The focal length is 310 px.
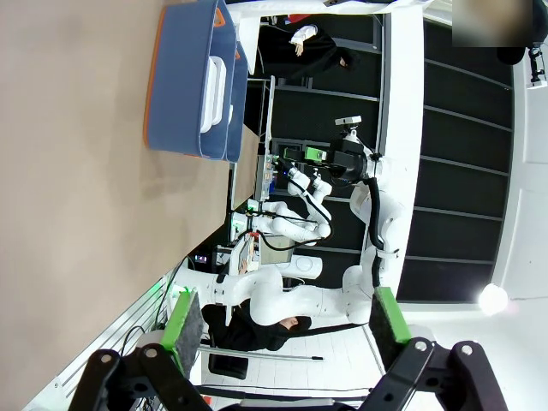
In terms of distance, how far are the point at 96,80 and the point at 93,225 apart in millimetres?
172

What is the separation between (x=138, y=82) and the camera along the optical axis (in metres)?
0.396

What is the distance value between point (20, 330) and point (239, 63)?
743mm

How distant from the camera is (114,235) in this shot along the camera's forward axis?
1.252ft

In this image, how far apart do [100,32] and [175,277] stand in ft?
2.903

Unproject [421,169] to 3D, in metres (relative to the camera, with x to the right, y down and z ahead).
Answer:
(2.079, -0.576, 4.005)

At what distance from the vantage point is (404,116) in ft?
12.706

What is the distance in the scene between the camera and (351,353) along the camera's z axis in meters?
3.262

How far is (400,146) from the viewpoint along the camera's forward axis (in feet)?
12.935

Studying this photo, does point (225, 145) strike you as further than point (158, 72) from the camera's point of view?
Yes

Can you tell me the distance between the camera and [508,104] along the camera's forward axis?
145.51 inches

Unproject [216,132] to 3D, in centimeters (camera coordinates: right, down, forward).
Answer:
(-11.7, -15.8, 61.1)

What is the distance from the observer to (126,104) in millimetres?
376

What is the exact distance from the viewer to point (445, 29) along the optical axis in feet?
11.963

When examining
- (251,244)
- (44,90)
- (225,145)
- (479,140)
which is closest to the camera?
(44,90)

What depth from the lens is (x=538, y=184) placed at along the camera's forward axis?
3.153 meters

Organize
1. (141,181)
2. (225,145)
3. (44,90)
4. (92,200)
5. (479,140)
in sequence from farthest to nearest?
(479,140)
(225,145)
(141,181)
(92,200)
(44,90)

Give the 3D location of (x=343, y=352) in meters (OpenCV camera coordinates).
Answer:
(0.815, 1.652, 3.294)

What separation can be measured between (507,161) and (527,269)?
1.689 m

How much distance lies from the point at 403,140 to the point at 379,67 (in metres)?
1.135

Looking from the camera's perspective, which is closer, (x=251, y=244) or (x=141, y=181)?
(x=141, y=181)

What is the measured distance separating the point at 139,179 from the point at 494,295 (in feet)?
13.518
